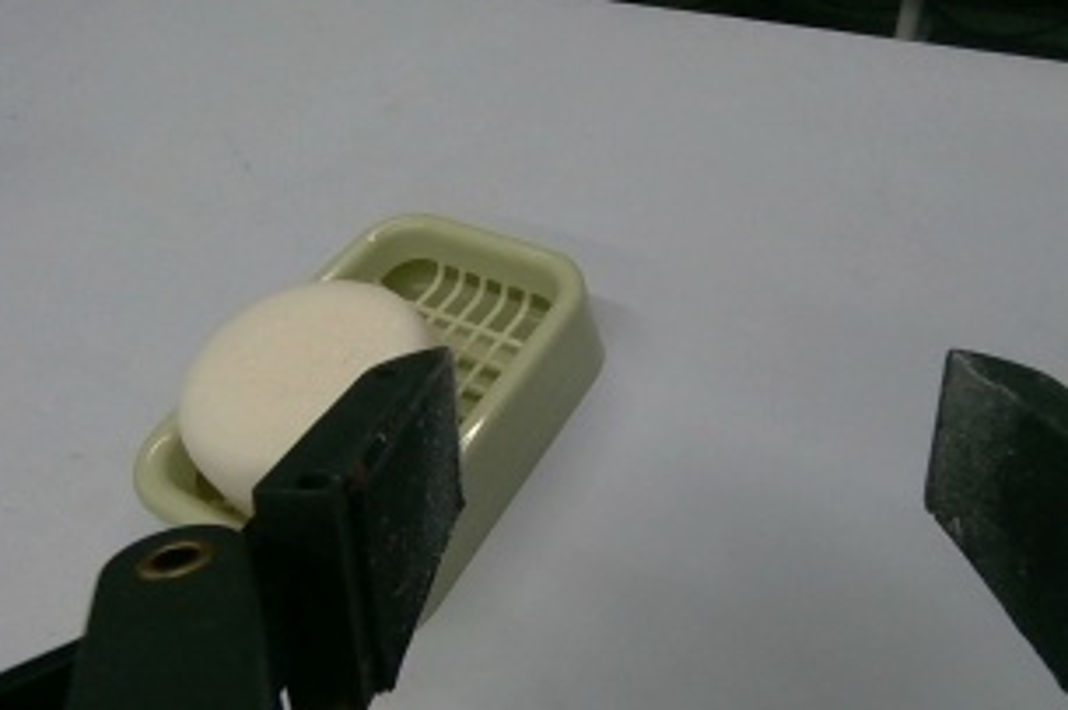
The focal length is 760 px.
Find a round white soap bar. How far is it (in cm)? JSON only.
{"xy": [316, 334], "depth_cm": 19.4}
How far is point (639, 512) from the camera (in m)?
0.212
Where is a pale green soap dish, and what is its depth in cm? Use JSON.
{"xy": [495, 292], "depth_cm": 25.2}
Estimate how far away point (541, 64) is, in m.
0.370
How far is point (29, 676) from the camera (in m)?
0.061
